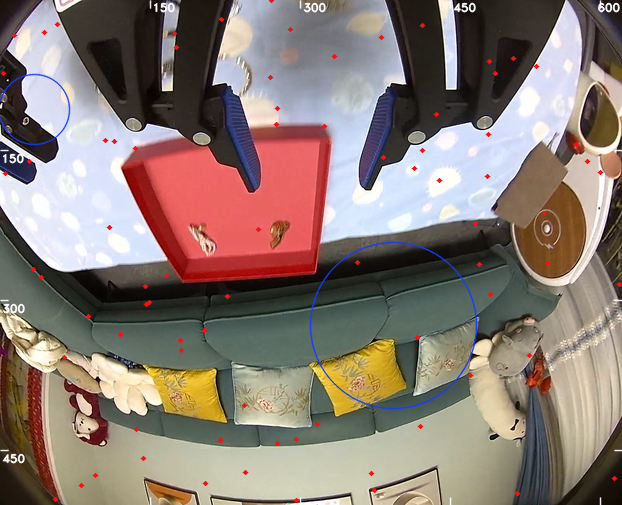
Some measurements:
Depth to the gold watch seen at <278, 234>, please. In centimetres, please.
I'd say 38cm.
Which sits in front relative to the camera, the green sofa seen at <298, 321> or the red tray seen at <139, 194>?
The red tray is nearer.
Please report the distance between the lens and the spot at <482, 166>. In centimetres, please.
33cm, roughly.
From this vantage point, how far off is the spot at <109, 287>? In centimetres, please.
About 102cm.
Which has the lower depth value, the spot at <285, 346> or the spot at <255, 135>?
The closer one is the spot at <255, 135>.
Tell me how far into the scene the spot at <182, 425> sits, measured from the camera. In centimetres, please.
Somewhere near 105cm.
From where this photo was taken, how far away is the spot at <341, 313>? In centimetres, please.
I'd estimate 84cm.
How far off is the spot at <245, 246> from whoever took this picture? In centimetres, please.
Roughly 41cm.
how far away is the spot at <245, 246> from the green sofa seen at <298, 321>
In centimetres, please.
They're about 51cm apart.
